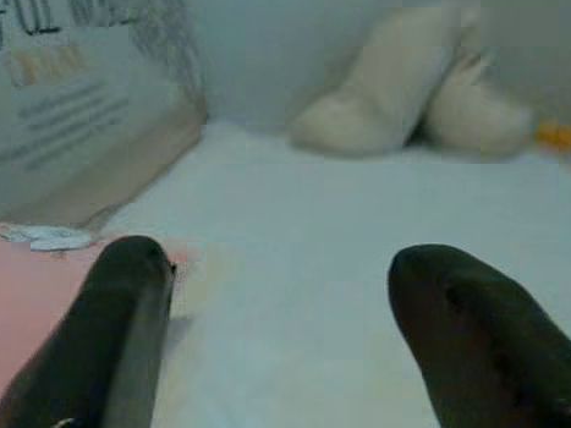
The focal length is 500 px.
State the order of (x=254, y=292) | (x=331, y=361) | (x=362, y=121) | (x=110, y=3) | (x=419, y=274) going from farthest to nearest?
(x=362, y=121), (x=110, y=3), (x=254, y=292), (x=331, y=361), (x=419, y=274)

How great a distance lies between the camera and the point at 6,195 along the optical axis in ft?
1.716

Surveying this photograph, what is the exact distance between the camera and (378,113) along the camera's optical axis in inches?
38.88

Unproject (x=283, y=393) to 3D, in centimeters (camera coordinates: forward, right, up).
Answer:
(37.8, -0.3, -13.6)

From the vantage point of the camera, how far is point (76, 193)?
0.643m

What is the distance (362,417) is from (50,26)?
59.8 cm

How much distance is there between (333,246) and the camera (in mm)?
615

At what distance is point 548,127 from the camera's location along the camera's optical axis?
112.5cm

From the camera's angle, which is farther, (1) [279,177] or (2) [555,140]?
(2) [555,140]

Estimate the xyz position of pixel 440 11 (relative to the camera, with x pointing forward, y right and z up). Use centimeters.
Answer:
(97.1, 29.1, 38.1)

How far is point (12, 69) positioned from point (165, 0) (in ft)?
1.775

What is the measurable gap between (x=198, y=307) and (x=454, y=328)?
42.1 centimetres

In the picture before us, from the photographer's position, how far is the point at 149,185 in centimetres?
80.6

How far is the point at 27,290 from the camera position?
10.40 inches

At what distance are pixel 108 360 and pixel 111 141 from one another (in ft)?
2.487

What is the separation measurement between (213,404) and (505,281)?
0.322 meters

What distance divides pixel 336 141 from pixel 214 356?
0.634 metres

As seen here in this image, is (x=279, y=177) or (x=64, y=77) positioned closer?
(x=64, y=77)

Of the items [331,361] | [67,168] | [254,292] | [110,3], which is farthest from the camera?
[110,3]

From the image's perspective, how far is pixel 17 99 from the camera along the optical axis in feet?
1.816

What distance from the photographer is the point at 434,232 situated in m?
0.666

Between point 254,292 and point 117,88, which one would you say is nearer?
point 254,292

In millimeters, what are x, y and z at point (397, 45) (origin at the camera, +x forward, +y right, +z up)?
(984, 214, 323)
